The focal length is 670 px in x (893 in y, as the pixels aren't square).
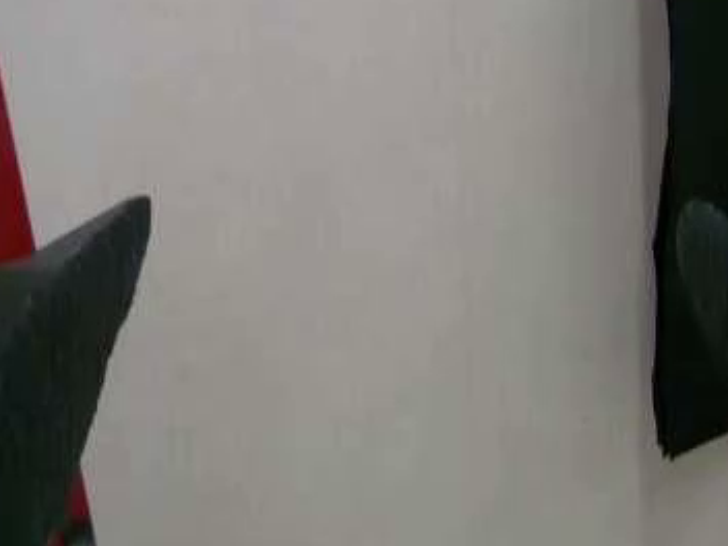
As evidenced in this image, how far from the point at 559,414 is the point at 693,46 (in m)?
0.231

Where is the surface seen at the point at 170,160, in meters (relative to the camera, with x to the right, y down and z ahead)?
(-0.143, -0.063, 0.496)

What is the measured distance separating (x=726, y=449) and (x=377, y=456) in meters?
0.268

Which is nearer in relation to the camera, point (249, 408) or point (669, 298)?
point (669, 298)

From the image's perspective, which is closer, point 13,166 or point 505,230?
point 505,230

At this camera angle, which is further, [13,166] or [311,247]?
[13,166]

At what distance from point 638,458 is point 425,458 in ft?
0.541

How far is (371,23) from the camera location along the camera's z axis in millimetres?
454

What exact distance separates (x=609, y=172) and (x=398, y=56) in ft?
0.522

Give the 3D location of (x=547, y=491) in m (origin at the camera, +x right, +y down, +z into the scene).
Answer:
(0.146, 0.129, 0.545)

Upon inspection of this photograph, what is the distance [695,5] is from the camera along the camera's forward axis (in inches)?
14.92

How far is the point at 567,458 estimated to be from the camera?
21.05 inches

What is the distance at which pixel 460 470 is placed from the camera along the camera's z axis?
1.794ft

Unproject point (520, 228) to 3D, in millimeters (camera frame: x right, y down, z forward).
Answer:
(113, -25, 485)

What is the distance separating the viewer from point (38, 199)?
51.5cm

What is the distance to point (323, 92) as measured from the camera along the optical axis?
1.544 ft

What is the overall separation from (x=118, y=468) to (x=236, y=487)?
10.3cm

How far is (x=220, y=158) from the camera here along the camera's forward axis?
1.611ft

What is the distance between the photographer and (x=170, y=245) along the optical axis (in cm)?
51.4

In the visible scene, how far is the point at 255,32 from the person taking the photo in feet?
1.519

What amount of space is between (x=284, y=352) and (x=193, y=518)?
0.490 feet
